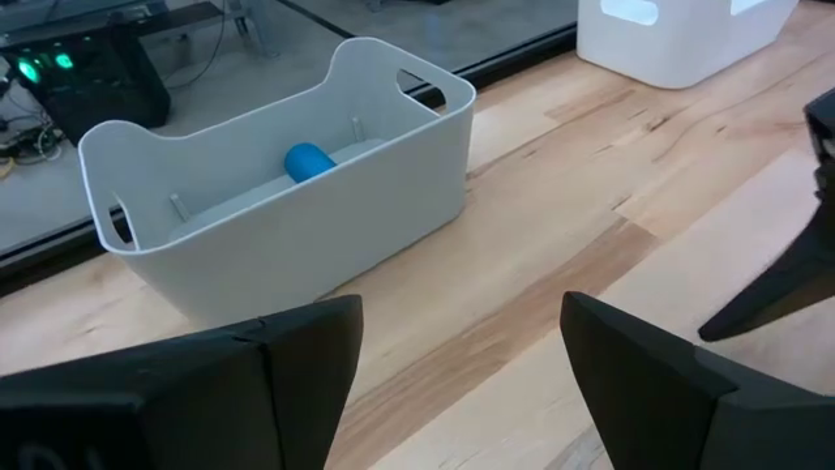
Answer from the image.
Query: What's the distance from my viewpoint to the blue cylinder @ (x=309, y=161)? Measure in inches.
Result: 12.1 inches
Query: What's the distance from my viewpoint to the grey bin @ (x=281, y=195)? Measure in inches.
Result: 7.2 inches
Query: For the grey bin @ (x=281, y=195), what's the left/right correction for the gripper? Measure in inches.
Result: Left by 2.8 inches
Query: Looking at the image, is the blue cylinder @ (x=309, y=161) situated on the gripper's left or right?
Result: Left
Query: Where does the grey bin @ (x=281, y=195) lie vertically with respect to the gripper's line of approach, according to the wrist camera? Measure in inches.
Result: Up by 0.4 inches
